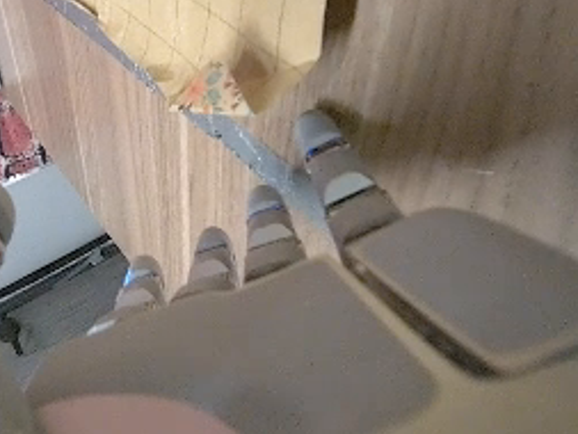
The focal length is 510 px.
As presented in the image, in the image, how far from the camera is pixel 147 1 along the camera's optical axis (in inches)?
9.89

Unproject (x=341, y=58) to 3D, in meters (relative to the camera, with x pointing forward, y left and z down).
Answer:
(0.187, -0.016, -0.050)

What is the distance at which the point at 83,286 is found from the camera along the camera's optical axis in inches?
69.91

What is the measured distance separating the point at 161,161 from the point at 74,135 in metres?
0.177

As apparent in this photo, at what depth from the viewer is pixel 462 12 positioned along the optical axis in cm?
15.3

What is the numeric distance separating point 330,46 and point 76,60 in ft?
0.857

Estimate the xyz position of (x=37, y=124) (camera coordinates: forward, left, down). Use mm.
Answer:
(548, 294, -101)

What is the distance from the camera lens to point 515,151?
162 mm

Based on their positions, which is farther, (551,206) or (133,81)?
(133,81)

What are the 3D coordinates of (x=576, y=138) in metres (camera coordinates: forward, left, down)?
(0.150, -0.063, -0.018)

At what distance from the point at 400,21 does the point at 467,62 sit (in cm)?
2.2

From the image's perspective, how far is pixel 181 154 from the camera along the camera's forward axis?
0.301 meters

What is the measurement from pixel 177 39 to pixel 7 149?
25.92 inches

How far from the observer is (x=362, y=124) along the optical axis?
19.4 cm

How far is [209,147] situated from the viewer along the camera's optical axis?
0.898 ft

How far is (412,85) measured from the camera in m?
0.173

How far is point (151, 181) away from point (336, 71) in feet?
0.648

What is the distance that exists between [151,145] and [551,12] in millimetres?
237

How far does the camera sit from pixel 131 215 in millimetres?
411
